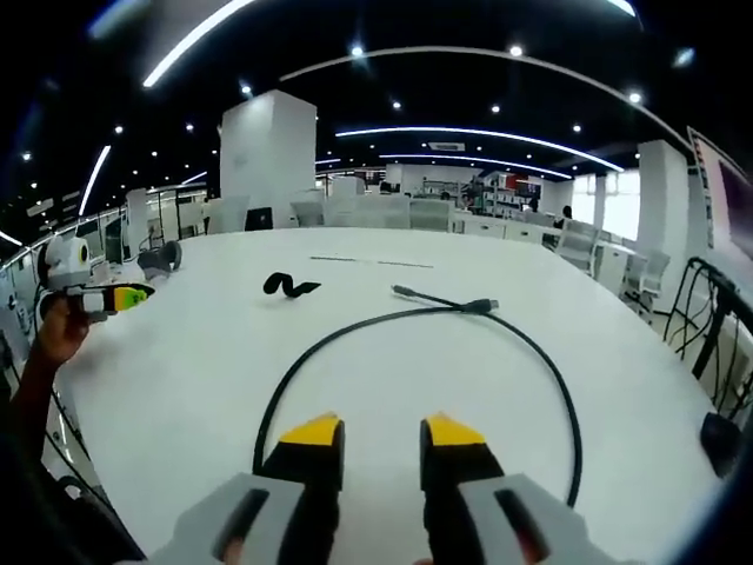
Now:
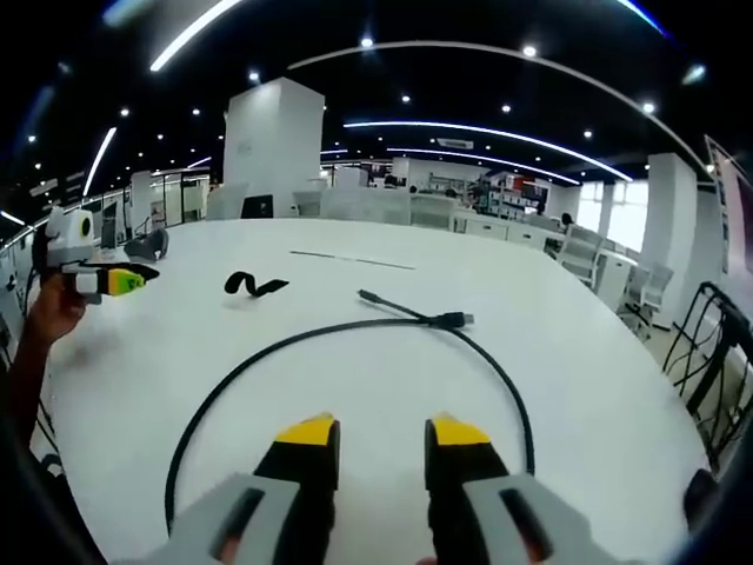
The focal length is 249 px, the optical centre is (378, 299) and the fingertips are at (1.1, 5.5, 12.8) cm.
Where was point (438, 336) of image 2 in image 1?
[472, 320]
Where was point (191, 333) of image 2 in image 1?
[234, 335]
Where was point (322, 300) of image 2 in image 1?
[358, 297]
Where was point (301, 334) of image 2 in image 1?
[348, 327]
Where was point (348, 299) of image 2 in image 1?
[383, 294]
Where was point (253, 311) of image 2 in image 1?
[294, 310]
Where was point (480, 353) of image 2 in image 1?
[515, 333]
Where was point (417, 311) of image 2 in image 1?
[448, 300]
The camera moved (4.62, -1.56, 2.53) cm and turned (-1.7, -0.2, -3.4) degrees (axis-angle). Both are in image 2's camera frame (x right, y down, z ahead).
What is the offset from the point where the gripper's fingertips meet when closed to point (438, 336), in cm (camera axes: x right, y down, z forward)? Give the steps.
Same point in image 1: (472, 320)
Lens distortion: too large to triangulate
Estimated depth ≈ 25.3 cm
Right of the camera = (x - centre x) * depth / focal length = (438 - 378) * 25.3 / 249 = 6.1 cm
Down from the camera = (y - centre y) * depth / focal length = (336 - 299) * 25.3 / 249 = 3.8 cm
Offset = (right, down, depth) - fingertips = (6.1, 3.8, 25.3) - (1.1, 5.5, 12.8) = (5.0, -1.7, 12.5) cm
Between the fingers? no
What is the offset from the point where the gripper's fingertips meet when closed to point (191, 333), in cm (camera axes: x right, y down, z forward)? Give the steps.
Same point in image 1: (234, 335)
Lens distortion: too large to triangulate
Estimated depth ≈ 21.9 cm
Right of the camera ≈ -21.1 cm
Down from the camera ≈ 3.8 cm
Offset = (right, down, depth) - fingertips = (-21.1, 3.8, 21.9) - (1.1, 5.5, 12.8) = (-22.2, -1.7, 9.1) cm
Between the fingers? no
